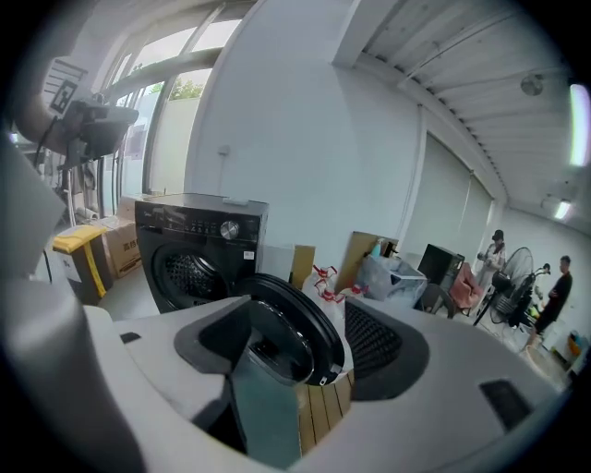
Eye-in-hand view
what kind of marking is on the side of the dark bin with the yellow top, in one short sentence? it has a yellow stripe running down it.
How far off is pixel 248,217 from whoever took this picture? About 0.498 metres from the camera.
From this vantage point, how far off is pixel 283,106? The camera is 1.015 metres from pixel 283,106.
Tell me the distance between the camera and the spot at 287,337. It's 0.345 metres away.
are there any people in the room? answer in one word yes
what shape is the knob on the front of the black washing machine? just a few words round, like a circle
